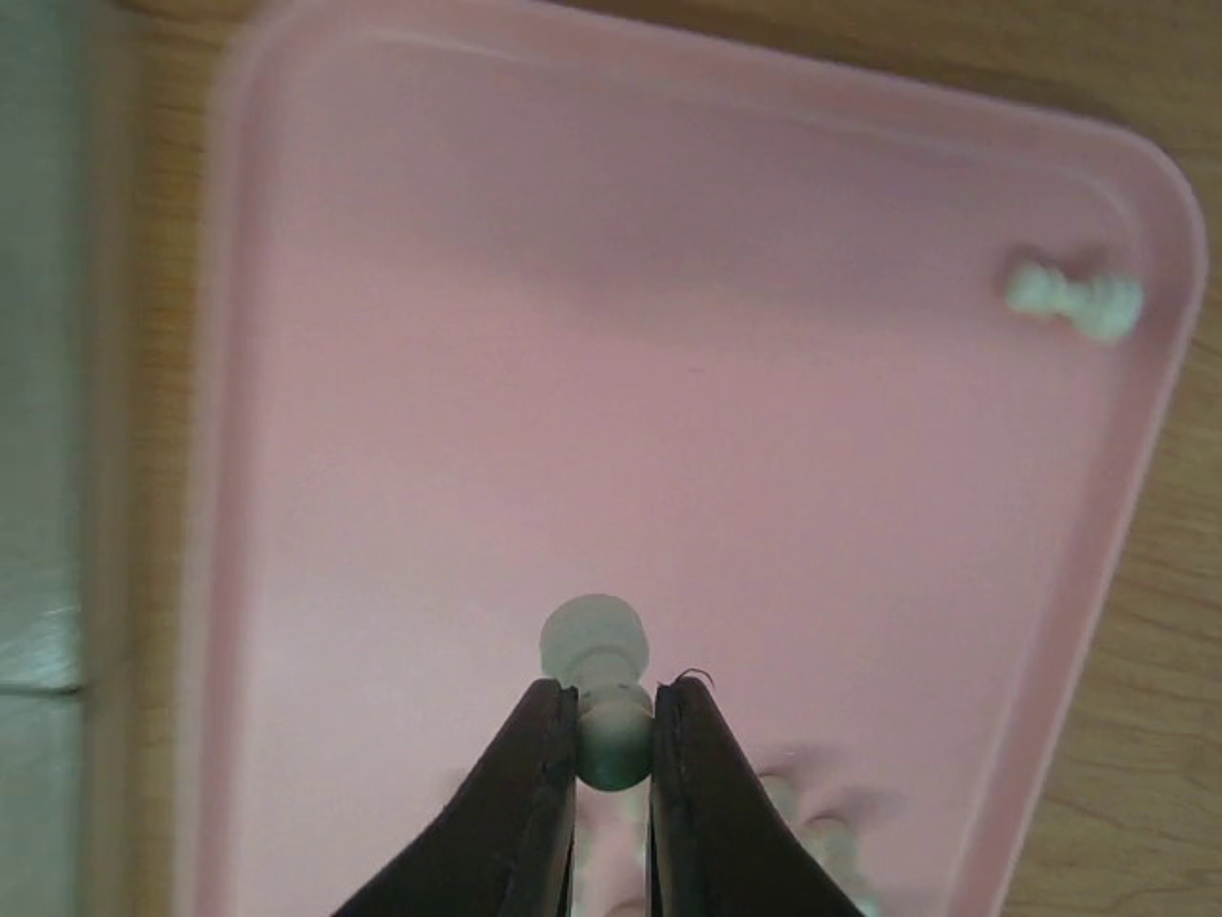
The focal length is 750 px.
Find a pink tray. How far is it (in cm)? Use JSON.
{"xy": [592, 304], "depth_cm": 17.2}
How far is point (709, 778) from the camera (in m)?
0.07
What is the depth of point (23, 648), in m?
0.16
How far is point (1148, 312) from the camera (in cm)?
18.0
